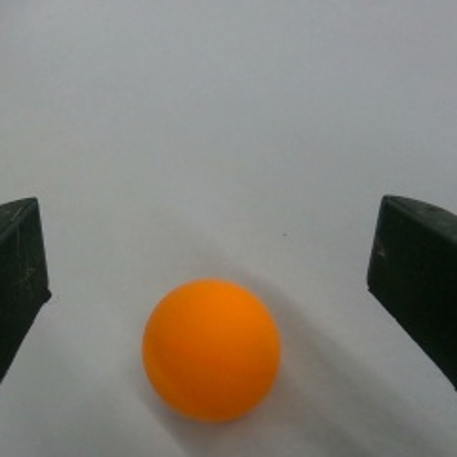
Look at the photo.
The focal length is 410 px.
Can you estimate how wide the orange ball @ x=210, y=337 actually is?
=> Around 4 cm, I'd say.
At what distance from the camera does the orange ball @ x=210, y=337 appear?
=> 11 cm, roughly.
